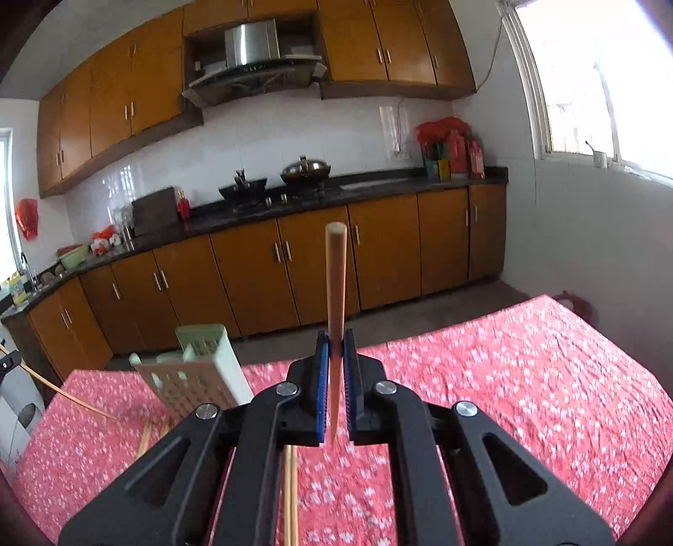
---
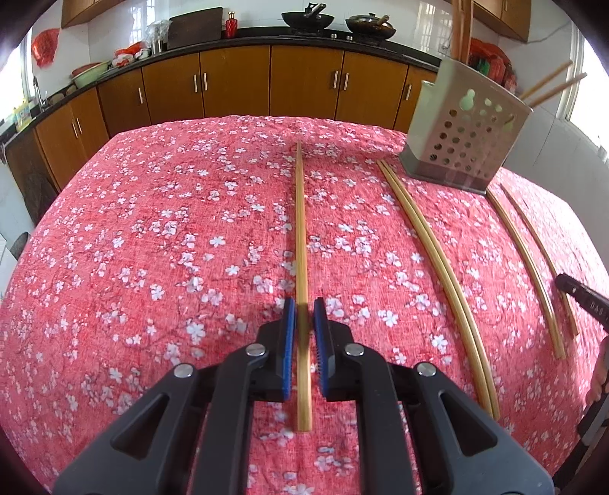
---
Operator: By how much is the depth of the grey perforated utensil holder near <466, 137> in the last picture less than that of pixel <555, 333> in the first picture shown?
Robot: 0.17 metres
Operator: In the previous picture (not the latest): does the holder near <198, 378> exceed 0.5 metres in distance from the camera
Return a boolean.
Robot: false
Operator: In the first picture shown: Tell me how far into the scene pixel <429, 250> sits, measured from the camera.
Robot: 1.56 metres
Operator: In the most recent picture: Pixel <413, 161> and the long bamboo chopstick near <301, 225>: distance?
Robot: 0.16 metres
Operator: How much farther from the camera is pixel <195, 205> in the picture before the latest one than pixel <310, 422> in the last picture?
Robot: 1.63 metres
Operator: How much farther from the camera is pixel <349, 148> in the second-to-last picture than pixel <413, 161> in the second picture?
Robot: 1.56 metres
